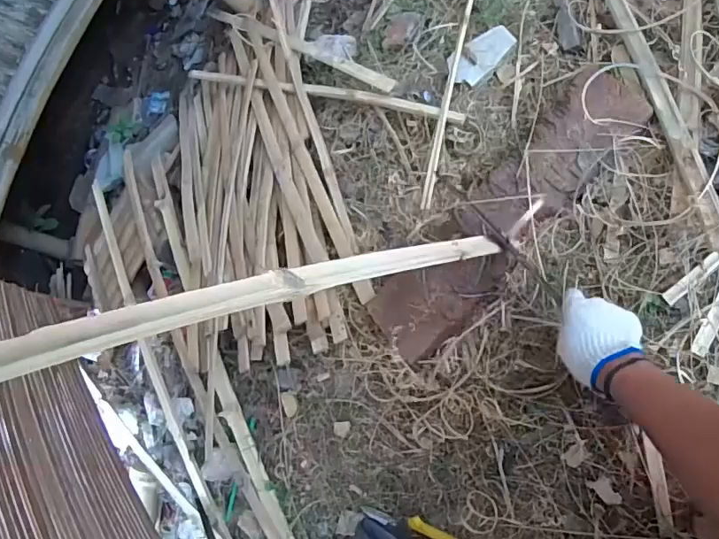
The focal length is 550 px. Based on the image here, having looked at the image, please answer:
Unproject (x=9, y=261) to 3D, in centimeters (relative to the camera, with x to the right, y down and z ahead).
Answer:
(-108.2, -6.5, 141.1)

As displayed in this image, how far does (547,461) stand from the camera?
0.64 m

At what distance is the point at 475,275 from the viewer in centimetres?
73.7

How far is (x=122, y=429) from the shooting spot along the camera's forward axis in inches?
44.70

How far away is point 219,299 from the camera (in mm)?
402

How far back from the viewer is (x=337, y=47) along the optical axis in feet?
3.36

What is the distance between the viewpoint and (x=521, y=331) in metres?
0.70

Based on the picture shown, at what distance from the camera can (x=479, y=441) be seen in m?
0.70

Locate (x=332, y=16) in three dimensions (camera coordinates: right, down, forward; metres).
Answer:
(-0.092, -0.610, 1.221)

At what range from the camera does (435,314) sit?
75.5 centimetres

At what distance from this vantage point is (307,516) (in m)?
0.84
